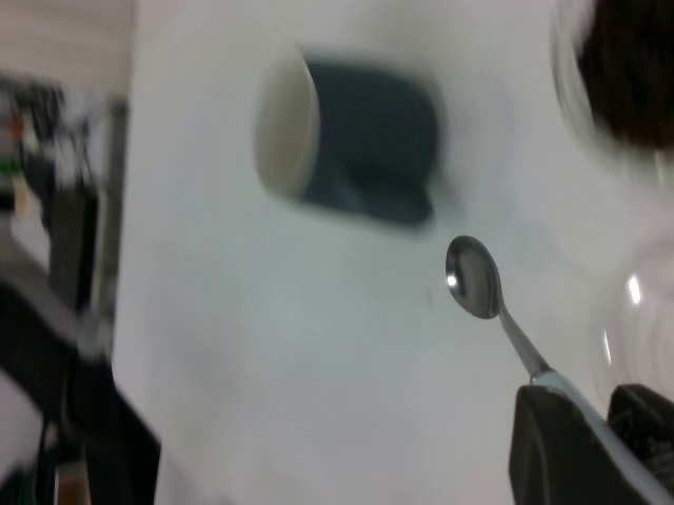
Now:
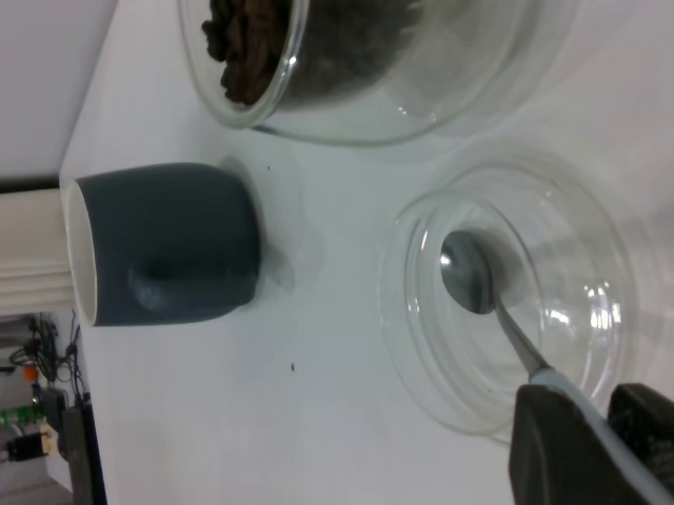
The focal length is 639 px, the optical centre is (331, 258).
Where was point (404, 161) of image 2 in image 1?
[653, 183]
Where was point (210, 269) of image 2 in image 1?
[396, 184]
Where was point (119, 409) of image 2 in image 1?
[164, 223]
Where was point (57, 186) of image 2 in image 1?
out of view
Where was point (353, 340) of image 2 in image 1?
[513, 294]
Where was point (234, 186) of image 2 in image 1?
[429, 107]
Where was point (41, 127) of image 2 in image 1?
out of view
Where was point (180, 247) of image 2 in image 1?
[380, 157]
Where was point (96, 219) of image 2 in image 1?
[324, 110]
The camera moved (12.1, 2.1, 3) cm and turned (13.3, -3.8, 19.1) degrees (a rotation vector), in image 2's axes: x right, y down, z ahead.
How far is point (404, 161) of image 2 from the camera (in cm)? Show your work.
Same point in image 1: (653, 183)
Lens distortion: small
Corrected for the turn = (653, 183) rotated by (-13.3, 3.8, -19.1) degrees = (681, 219)
Parallax in x = 681 - 404 = 277 px
Pixels from centre = 681 - 331 = 350 px
Depth = (focal length * move right - pixels from centre * move ahead) / parallax = (639 * 12.1 - 350 * 3) / 277 = (7731.9 - 1050) / 277 = 6681.9 / 277 = 24.1 cm
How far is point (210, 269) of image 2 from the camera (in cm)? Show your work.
Same point in image 1: (396, 184)
Lens distortion: small
Corrected for the turn = (396, 184) rotated by (-13.3, 3.8, -19.1) degrees = (435, 306)
Parallax in x = 435 - 210 = 225 px
Pixels from centre = 435 - 331 = 104 px
Depth = (focal length * move right - pixels from centre * move ahead) / parallax = (639 * 12.1 - 104 * 3) / 225 = (7731.9 - 312) / 225 = 7419.9 / 225 = 33.0 cm
